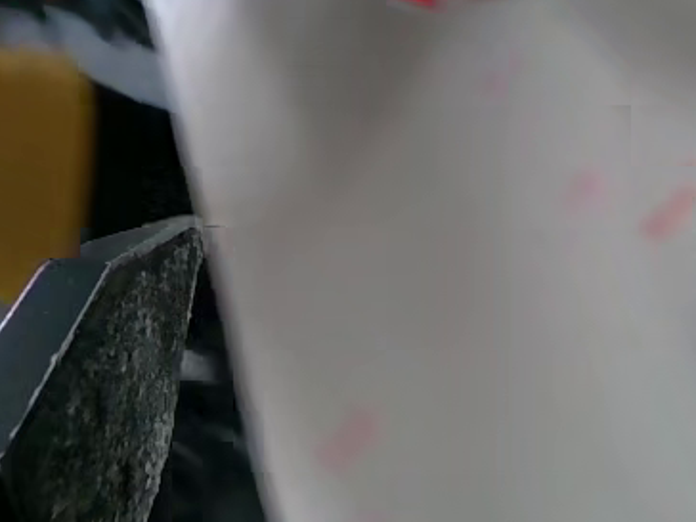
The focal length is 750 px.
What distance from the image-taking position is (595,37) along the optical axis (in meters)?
0.128

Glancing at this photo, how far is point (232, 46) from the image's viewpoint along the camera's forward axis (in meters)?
0.270

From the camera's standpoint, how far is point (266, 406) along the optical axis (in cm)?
21.3

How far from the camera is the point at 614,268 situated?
4.68 inches

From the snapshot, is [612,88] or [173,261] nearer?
[173,261]

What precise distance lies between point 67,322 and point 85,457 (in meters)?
0.012

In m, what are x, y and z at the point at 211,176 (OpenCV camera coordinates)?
(-0.049, -0.031, 0.270)

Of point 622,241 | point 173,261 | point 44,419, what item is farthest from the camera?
point 622,241

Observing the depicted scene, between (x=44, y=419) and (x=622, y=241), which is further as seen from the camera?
(x=622, y=241)

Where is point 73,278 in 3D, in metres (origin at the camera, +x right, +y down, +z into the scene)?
(-0.026, 0.001, 0.073)

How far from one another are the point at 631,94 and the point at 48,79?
856 mm

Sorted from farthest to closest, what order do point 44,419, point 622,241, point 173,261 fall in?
point 622,241 > point 173,261 > point 44,419

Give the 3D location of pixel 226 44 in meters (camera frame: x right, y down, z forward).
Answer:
(-0.045, -0.081, 0.276)

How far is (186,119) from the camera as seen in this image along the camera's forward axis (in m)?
0.302

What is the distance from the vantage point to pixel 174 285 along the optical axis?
9.2 centimetres

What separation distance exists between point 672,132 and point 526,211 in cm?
3.2

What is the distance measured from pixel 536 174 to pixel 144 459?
87 mm

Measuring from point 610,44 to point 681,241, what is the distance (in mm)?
39

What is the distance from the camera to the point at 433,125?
163 millimetres

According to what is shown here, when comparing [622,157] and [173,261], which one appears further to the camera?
[622,157]

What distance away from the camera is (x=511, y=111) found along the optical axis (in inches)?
5.65

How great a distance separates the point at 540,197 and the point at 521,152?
1.1cm

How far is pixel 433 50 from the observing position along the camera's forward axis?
0.167m
